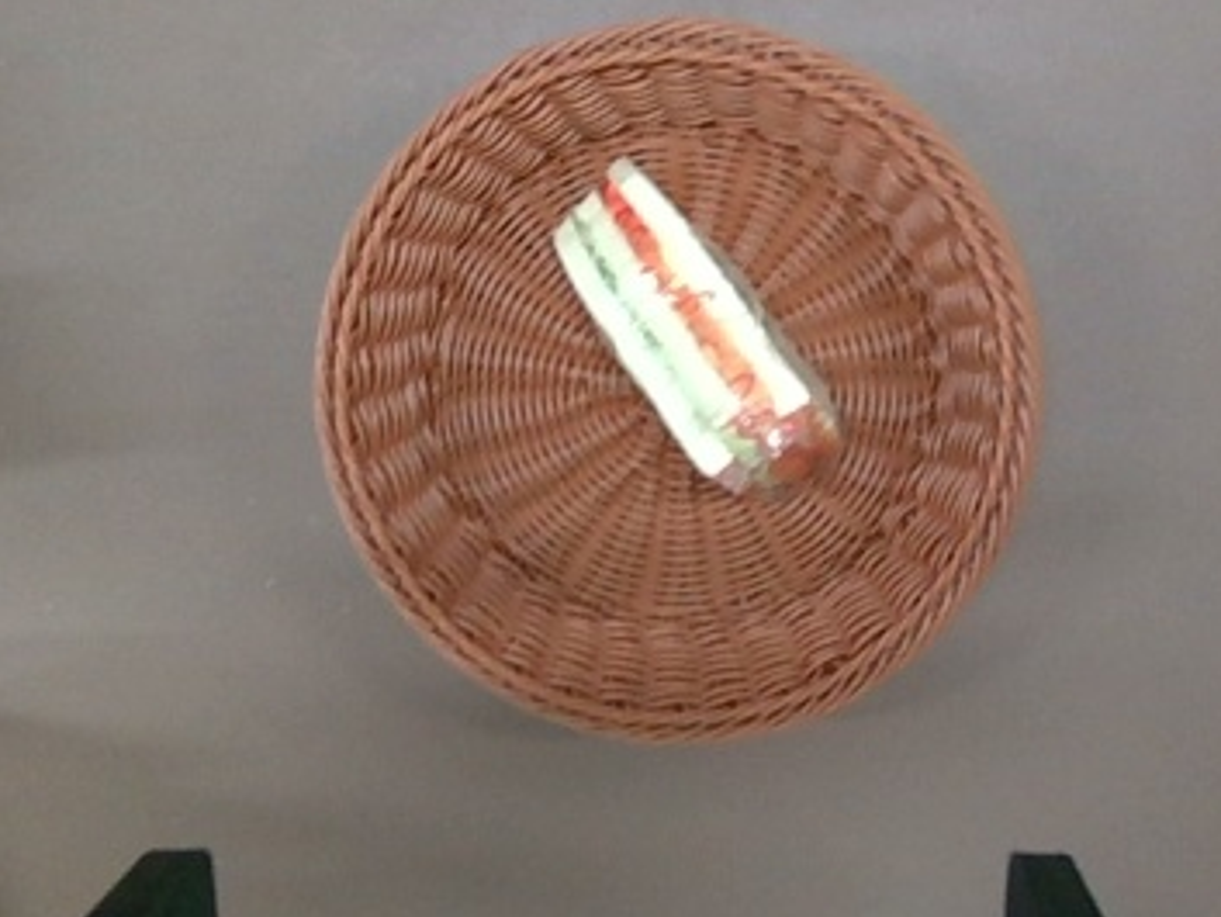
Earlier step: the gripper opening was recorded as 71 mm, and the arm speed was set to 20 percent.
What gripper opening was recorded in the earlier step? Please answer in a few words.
71 mm.
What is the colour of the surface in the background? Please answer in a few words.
Grey.
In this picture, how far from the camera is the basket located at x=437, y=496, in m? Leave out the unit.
0.586
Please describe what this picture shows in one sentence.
A wrapped item resembling a sandwich, with white, red and green layers, lies in a round woven basket on a plain grey surface, with two dark gripper tips visible at the bottom edge.
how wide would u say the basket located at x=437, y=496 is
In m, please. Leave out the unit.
0.292
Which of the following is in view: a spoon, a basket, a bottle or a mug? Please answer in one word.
Basket
